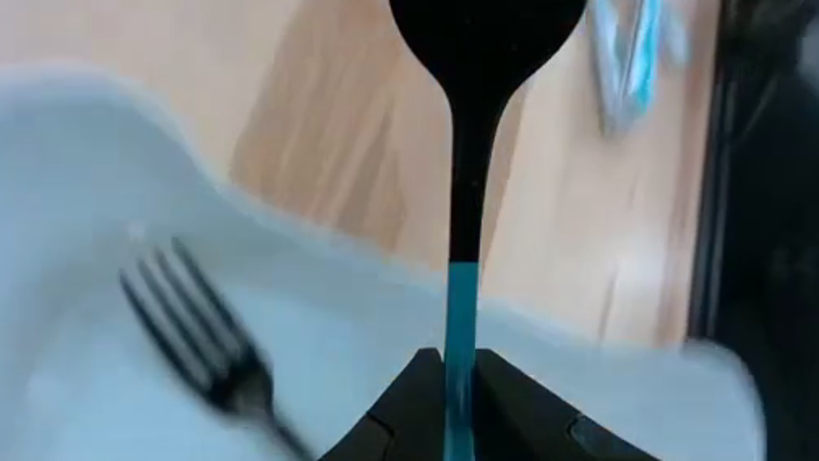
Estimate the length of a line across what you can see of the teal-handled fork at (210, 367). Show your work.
Actual span ≈ 2.3 cm
Edges: (187, 385), (250, 339)
Span in pixels = sqrt((250 - 187)^2 + (385 - 339)^2) = 78 px
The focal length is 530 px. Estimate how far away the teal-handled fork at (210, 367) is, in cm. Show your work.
Distance from the camera = focal length * actual span / span in pixels = 530 * 2.3 / 78 = 15.6 cm
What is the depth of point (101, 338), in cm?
14.9
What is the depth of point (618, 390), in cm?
24.1
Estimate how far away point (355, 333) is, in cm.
18.6
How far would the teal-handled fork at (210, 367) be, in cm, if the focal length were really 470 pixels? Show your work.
Distance from the camera = focal length * actual span / span in pixels = 470 * 2.3 / 78 = 13.9 cm
